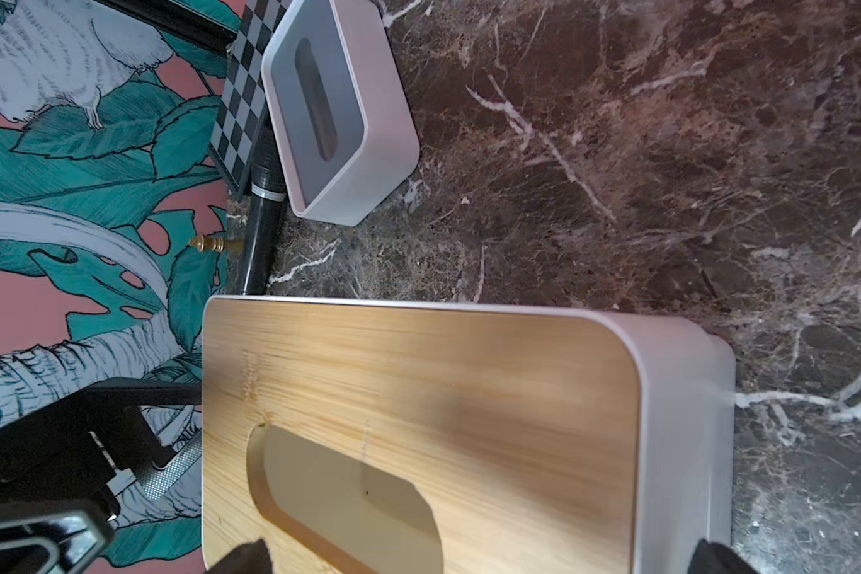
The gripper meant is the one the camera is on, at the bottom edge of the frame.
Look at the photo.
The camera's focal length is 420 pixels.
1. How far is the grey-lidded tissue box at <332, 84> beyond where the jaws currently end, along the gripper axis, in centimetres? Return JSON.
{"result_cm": 35.6}
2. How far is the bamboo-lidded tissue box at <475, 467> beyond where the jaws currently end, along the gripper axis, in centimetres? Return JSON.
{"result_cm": 1.6}
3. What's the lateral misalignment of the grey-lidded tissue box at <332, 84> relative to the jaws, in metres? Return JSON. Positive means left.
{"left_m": 0.129}
